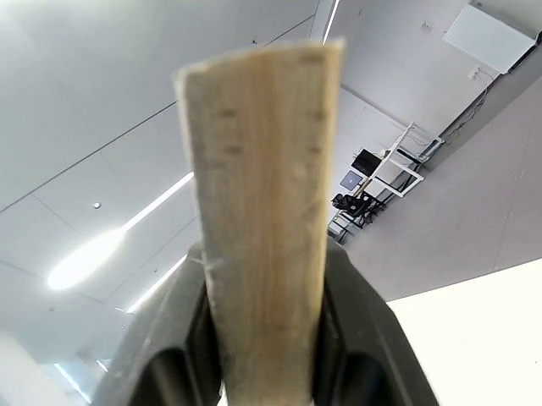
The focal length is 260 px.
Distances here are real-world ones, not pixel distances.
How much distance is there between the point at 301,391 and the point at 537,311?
0.387 m

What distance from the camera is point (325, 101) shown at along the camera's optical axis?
0.056 m

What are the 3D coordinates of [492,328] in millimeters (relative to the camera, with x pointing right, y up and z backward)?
(294, -147, -337)

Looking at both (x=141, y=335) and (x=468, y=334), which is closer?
(x=141, y=335)

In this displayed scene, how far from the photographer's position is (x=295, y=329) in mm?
61

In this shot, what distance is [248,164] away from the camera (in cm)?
5.7

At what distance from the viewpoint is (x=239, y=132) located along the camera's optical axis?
56 mm

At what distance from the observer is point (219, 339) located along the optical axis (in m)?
0.063

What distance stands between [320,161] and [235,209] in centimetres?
2.2

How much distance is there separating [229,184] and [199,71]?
0.93 inches

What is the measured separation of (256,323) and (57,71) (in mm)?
1944

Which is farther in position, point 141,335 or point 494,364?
point 494,364

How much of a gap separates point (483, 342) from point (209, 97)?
450 millimetres

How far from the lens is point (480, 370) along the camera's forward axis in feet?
1.040

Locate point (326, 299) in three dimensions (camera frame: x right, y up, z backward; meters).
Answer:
(0.014, -0.020, -0.062)

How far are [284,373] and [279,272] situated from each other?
0.027m

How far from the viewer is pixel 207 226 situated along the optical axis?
0.058 meters

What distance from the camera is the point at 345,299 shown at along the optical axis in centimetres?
6.1

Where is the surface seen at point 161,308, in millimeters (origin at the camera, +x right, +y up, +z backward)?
(-25, -21, -59)

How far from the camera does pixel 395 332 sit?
0.188 feet
